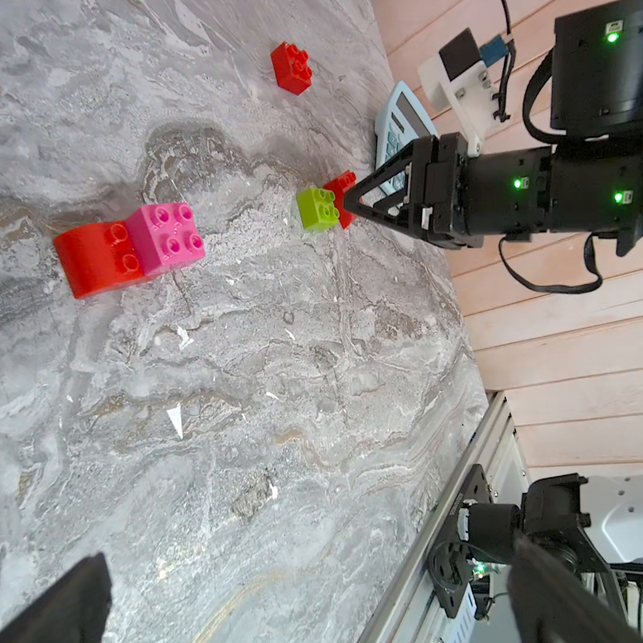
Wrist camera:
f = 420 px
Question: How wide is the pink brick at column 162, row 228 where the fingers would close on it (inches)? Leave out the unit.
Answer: 1.3

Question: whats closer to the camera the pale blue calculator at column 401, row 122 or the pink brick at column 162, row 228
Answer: pink brick

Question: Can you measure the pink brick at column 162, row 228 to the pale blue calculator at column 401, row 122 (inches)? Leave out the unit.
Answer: 17.1

